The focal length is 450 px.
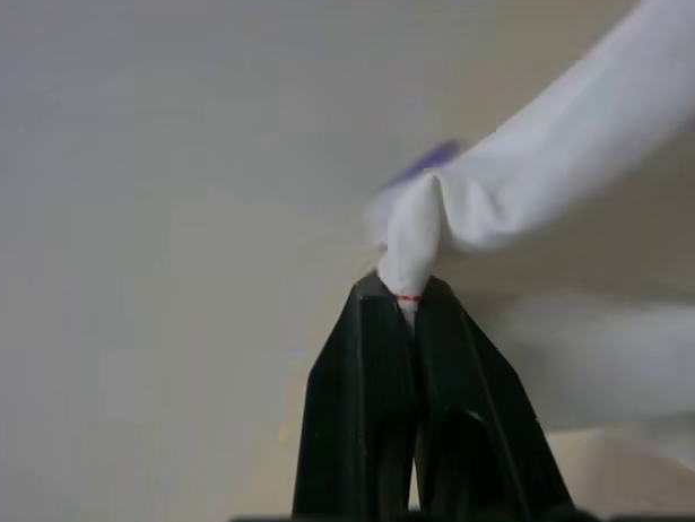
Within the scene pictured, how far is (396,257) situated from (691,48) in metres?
0.083

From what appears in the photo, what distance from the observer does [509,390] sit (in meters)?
0.065

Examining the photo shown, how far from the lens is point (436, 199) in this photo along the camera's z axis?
0.268 ft

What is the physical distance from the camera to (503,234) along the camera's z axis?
0.081 metres

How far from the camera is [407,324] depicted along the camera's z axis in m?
0.074

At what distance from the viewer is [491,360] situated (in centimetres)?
6.9

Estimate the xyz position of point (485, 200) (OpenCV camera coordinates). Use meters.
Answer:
(0.025, -0.011, 0.082)

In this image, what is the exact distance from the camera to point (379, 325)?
0.234ft

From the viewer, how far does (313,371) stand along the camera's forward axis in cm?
6.7

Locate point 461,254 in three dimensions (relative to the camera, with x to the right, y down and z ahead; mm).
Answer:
(22, -1, 86)

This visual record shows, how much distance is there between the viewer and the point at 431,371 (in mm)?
66

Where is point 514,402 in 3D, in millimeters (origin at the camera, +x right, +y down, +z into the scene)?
(24, 21, 64)

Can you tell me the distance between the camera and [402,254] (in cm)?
7.8
